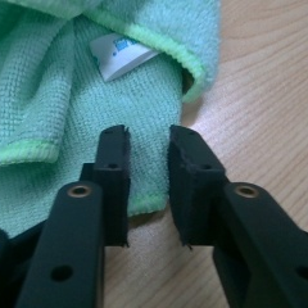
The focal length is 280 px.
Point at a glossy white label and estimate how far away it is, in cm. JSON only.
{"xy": [121, 54], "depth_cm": 11.1}
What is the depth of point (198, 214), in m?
0.077
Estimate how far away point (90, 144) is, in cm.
10.4
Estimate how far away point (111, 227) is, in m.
0.078
